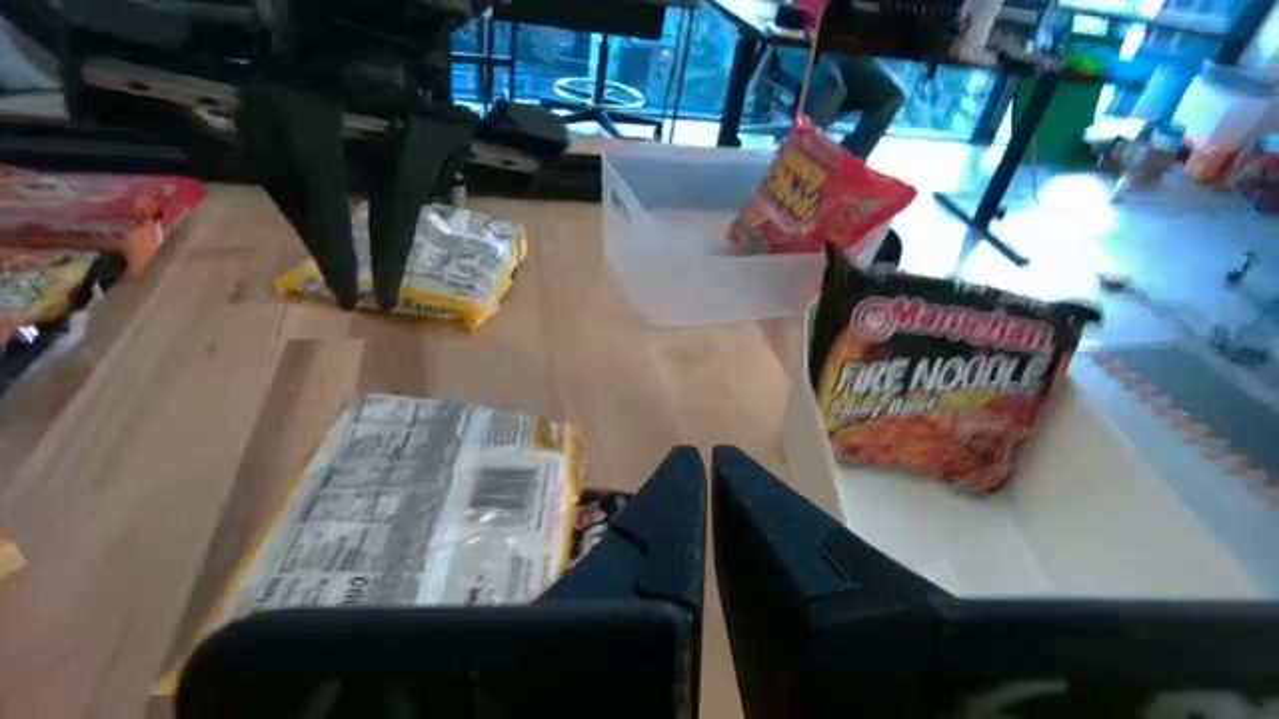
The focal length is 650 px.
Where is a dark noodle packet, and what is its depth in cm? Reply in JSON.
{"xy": [940, 352], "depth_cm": 33.1}
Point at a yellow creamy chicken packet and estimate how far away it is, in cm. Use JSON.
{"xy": [468, 252], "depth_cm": 44.1}
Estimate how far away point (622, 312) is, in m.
0.468
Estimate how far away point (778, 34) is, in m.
2.173
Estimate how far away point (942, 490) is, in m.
0.361
